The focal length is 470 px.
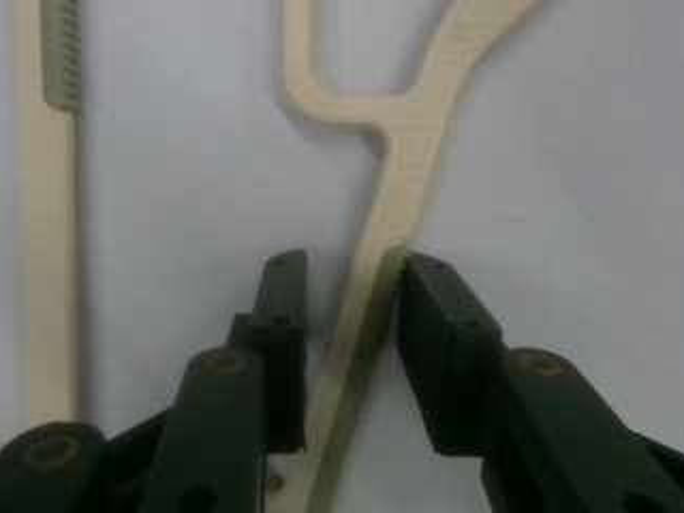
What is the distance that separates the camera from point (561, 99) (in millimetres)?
102

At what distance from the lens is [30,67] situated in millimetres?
94

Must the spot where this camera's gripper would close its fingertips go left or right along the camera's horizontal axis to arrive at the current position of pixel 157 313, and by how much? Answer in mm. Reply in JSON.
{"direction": "left", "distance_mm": 44}

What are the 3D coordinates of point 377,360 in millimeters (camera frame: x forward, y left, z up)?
(109, -8, -24)

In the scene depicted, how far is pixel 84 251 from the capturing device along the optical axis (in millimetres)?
102

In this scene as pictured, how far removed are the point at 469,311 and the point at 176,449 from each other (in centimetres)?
4.6

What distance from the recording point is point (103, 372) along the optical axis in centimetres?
10.7

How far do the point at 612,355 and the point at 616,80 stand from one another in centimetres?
6.1

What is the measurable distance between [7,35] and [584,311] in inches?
5.56

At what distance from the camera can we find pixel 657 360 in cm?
11.2

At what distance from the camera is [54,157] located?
97 millimetres

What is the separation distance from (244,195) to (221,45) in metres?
0.032

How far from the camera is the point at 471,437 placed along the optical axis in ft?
0.242

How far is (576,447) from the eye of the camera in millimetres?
54

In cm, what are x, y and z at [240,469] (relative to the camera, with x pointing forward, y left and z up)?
(4.6, 1.0, -2.1)

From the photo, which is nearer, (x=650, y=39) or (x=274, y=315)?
(x=274, y=315)

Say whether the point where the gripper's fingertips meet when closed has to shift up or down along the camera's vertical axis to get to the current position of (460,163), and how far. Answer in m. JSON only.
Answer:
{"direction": "up", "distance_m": 0.027}

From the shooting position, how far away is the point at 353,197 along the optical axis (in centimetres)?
10.3

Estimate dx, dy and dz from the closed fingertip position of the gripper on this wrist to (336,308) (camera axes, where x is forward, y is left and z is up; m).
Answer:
(-0.006, 0.003, -0.005)

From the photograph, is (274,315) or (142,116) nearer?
(274,315)

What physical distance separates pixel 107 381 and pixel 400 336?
0.230 feet

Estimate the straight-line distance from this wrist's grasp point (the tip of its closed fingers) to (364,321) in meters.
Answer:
0.016

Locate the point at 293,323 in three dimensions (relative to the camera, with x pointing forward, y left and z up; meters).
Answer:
(0.067, 0.007, -0.010)

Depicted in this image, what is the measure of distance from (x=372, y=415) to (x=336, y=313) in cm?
2.7

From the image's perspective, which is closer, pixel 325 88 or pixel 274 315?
pixel 274 315
